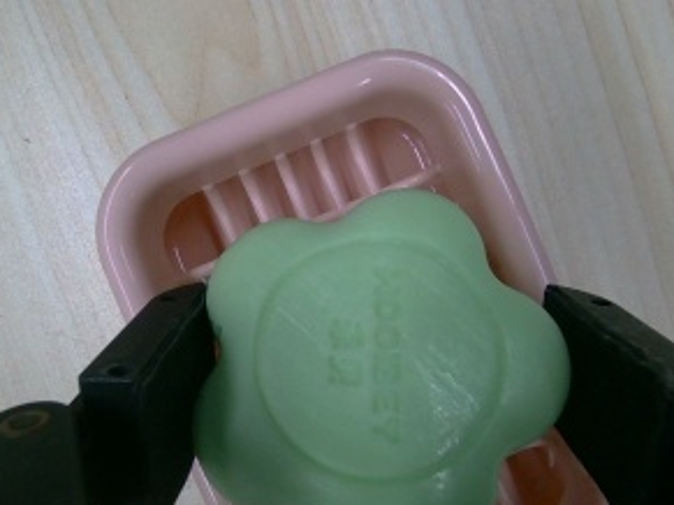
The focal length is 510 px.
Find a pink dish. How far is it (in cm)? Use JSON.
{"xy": [376, 128], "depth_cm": 11.2}
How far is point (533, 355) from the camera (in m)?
0.072
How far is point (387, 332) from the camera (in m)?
0.069
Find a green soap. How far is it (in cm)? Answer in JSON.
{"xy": [390, 378], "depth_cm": 6.9}
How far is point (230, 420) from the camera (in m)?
0.075
